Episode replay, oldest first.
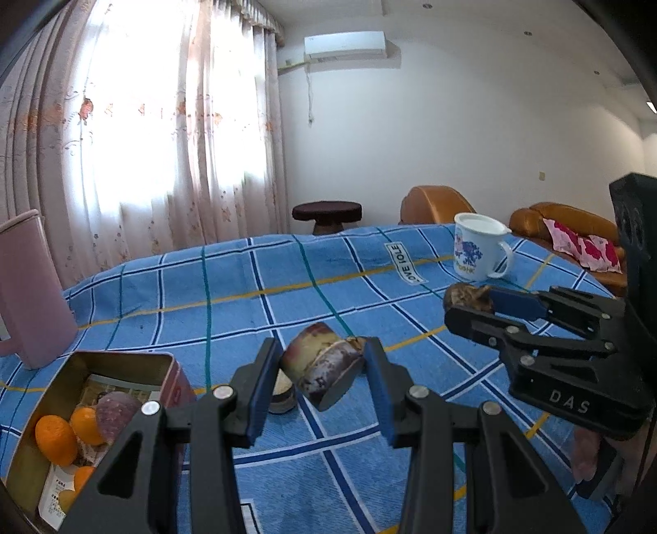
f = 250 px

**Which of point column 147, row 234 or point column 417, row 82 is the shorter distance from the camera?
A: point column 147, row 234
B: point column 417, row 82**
A

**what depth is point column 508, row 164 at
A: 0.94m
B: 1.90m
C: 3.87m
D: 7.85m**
B

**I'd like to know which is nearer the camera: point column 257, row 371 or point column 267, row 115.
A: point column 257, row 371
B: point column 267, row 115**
A

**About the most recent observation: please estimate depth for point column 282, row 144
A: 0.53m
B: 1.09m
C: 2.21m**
C

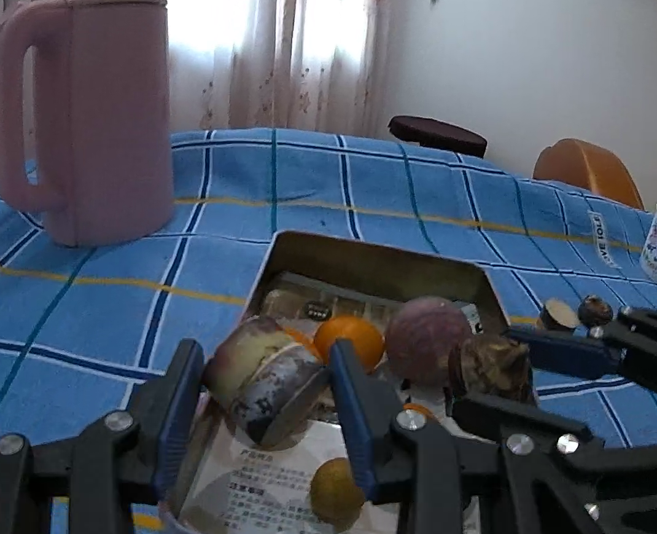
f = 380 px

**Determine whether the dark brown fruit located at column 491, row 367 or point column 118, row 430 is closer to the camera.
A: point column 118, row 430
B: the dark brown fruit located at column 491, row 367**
A

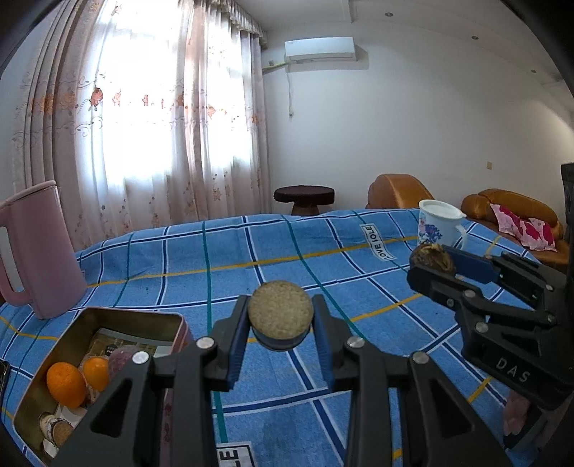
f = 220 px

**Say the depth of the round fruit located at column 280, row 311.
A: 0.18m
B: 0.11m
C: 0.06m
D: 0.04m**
B

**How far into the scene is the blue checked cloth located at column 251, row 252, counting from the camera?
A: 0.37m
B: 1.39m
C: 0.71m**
A

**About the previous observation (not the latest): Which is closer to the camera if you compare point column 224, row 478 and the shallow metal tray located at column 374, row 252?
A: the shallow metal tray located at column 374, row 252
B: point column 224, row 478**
B

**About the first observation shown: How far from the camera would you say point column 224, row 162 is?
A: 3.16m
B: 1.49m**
B

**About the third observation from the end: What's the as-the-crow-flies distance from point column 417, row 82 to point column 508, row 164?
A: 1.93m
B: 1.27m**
B

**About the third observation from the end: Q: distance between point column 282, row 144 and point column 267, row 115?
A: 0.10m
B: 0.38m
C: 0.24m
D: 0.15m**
B

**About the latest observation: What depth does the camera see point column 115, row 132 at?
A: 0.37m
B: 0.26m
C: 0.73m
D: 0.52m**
C

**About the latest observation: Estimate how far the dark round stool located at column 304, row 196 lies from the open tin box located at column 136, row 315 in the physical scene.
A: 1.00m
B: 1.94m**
B

